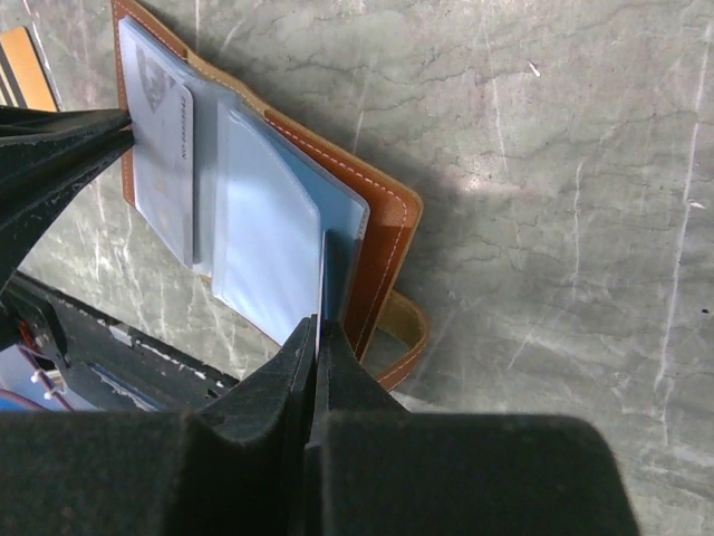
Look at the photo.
Query: Pick the nearer of pixel (152, 466) and pixel (480, 67).
A. pixel (152, 466) B. pixel (480, 67)
Result: A
Query: What's the range from the camera to pixel (87, 361)?
A. 74.8 centimeters B. 42.0 centimeters
Result: B
Query: the depth at pixel (655, 271)?
A. 12.1 centimeters B. 5.9 centimeters
Result: A
Query: Please give distance of pixel (152, 466) from pixel (480, 67).
A. 12.1 centimeters B. 22.4 centimeters C. 41.5 centimeters
Result: A
Query: Where along the depth axis is pixel (181, 42), counting from the camera?
A. 10.9 centimeters B. 6.8 centimeters C. 17.5 centimeters D. 28.2 centimeters
Result: C
Query: How far off is pixel (523, 93) from whoever took this picture?
A. 5.5 centimeters B. 8.2 centimeters C. 3.8 centimeters D. 12.0 centimeters
Result: D
Query: depth of pixel (665, 354)
A. 6.2 centimeters B. 12.8 centimeters C. 26.6 centimeters
Result: B
Query: Give an estimate of the distance between pixel (655, 271) and pixel (87, 361).
A. 44.0 centimeters B. 22.7 centimeters
Result: A
